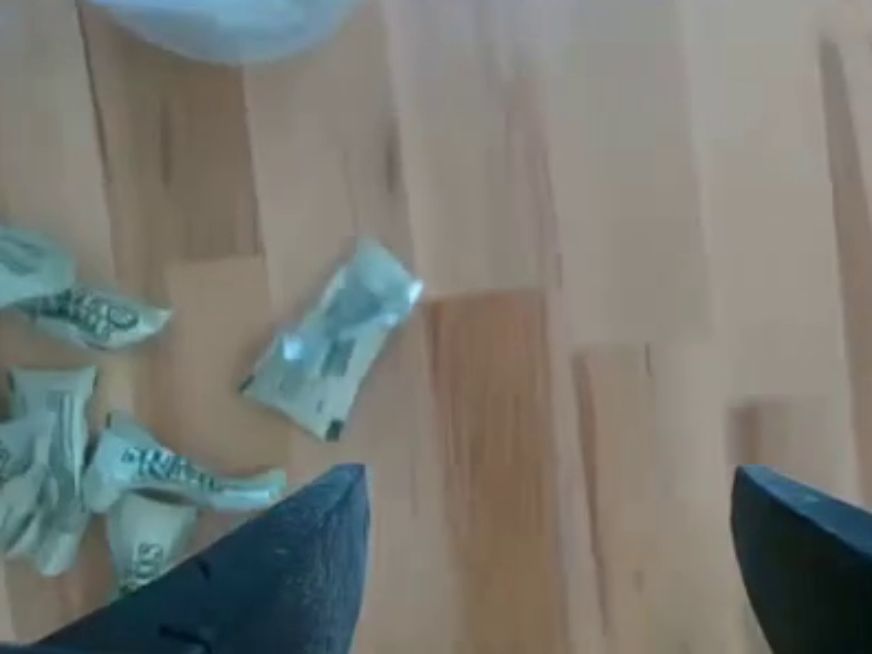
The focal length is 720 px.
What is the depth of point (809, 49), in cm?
22.5
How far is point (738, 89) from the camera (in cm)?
22.4
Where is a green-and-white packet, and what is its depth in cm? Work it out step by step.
Pixel: (135, 465)
Edge pixels: (94, 456), (243, 510)
Span in pixels = √((243 - 94)² + (510 - 456)²) = 158 px
True span ≈ 4.4 cm
Depth = focal length · true span / span in pixels = 720 · 4.4 / 158 = 20.1 cm
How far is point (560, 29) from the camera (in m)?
0.218
